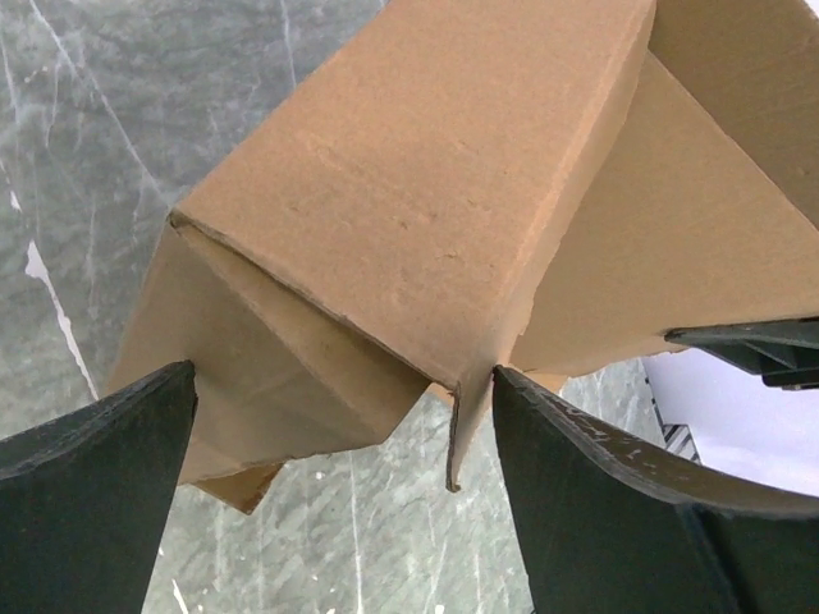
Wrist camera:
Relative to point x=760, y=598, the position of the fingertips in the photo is higher.
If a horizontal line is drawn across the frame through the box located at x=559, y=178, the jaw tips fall below it.
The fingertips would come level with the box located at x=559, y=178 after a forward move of 4 centimetres.
